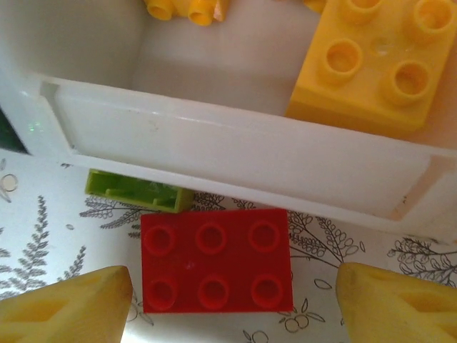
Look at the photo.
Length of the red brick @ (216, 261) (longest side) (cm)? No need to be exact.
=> It's about 5 cm long.
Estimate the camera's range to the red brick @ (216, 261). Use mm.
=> It's roughly 87 mm from the lens.
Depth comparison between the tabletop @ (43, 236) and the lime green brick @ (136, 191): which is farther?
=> It would be the tabletop.
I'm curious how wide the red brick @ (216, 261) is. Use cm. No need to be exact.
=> That'd be about 3 cm.
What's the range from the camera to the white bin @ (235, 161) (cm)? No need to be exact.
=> I'd estimate 7 cm.
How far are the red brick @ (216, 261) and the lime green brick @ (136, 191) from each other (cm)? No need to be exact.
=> That's roughly 3 cm.
